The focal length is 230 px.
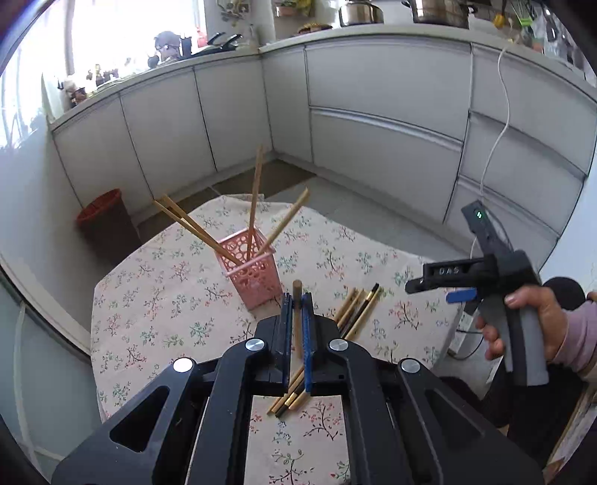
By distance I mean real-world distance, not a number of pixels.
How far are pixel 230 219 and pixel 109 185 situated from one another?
2.841 ft

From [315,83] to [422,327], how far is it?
100.8cm

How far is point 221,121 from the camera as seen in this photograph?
3.541 feet

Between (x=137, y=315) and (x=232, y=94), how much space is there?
3.831 feet

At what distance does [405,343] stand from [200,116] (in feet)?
4.138

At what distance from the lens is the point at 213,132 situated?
1.092 meters

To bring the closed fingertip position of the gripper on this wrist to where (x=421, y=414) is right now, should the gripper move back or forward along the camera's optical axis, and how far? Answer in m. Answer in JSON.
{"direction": "back", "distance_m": 0.090}

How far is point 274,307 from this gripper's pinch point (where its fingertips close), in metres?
0.240

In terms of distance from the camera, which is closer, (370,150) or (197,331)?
(197,331)

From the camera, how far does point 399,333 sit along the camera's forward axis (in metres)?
0.299

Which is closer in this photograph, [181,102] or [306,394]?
[306,394]

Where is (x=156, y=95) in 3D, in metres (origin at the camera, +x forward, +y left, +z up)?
(0.773, 0.683, 0.711)

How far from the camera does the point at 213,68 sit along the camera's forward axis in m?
0.871

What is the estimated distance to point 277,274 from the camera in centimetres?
34.3

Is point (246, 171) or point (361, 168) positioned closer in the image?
point (361, 168)

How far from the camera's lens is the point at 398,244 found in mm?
800

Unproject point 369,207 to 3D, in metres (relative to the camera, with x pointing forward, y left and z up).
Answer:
(0.986, -0.314, 0.162)

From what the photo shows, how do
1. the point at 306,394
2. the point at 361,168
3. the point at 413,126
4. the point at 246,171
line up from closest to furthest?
the point at 306,394 < the point at 413,126 < the point at 361,168 < the point at 246,171

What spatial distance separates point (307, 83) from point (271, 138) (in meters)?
0.523

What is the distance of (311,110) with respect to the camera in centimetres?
96.5

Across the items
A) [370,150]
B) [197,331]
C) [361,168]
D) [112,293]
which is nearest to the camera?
[197,331]

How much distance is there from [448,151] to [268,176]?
98.0 cm

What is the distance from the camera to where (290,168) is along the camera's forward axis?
1.345m

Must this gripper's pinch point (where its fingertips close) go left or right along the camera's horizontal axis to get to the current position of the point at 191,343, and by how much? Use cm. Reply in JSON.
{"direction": "left", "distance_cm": 17.0}

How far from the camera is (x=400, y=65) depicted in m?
0.521

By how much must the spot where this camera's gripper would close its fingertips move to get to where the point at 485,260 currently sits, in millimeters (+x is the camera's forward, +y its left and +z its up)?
(36, -180, 19)

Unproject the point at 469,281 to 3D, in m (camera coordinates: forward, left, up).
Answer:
(0.179, -0.169, -0.037)
